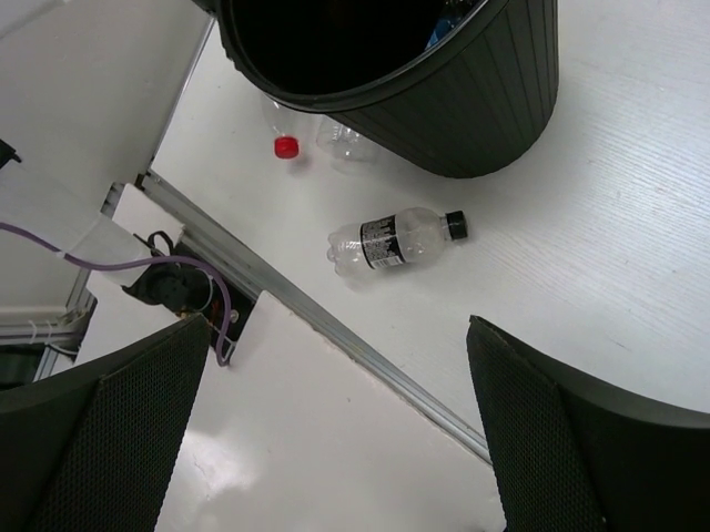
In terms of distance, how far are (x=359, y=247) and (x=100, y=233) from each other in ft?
0.972

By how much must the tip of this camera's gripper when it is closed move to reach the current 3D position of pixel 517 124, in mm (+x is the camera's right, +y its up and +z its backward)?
(151, 149, -237)

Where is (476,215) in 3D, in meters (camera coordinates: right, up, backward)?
(0.134, 0.063, -0.480)

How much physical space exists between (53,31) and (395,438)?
75.4 centimetres

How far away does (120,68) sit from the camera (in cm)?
73.3

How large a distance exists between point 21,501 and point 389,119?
0.277 metres

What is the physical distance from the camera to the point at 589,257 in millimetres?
421

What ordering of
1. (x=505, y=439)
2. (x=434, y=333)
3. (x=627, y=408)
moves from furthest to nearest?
(x=434, y=333) > (x=505, y=439) > (x=627, y=408)

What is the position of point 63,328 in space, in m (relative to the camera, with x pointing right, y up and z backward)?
(-0.564, -0.108, -0.832)

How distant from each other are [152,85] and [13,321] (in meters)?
0.496

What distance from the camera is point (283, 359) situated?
59.1 centimetres

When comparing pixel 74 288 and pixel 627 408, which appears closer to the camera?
pixel 627 408

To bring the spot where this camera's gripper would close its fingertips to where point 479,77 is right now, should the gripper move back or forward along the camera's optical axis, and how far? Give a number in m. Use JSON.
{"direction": "forward", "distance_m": 0.130}

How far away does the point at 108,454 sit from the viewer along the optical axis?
0.298ft

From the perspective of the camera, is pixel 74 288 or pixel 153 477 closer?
pixel 153 477

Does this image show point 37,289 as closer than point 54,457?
No

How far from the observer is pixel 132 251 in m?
0.527

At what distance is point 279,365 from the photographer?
1.948ft

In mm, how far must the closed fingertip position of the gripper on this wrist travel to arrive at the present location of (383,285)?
383

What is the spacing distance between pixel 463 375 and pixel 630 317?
171 mm

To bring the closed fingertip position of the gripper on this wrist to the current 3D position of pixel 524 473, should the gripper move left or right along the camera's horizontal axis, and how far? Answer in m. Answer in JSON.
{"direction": "right", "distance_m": 0.045}

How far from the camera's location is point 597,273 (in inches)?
16.39

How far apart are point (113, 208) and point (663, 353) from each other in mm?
874

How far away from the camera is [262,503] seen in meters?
0.588

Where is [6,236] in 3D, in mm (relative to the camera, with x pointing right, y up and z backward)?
(-590, 61, -726)

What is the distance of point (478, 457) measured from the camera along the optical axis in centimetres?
45.6

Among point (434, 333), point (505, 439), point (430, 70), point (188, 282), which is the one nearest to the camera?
point (505, 439)
